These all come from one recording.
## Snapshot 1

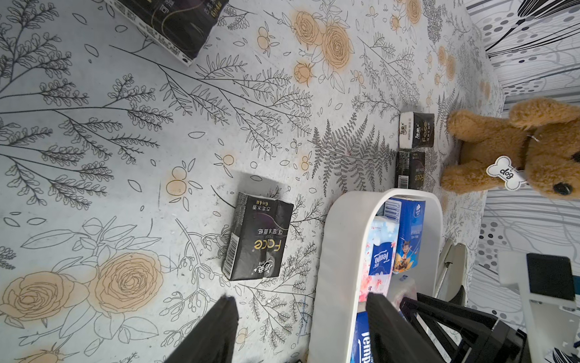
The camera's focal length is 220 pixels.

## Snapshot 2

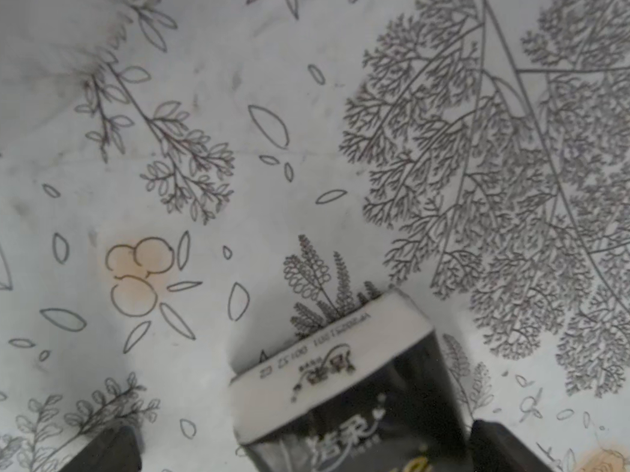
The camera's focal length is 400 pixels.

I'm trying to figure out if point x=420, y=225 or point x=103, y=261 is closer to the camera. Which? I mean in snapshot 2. Point x=103, y=261.
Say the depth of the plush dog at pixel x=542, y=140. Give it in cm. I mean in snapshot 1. 31.0 cm.
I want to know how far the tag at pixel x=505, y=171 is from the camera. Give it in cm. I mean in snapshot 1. 35.3 cm.
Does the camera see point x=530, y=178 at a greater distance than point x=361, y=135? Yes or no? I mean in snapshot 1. Yes.
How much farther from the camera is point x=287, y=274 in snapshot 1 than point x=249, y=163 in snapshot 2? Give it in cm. 14.4 cm.
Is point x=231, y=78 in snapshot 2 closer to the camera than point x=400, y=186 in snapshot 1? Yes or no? Yes.
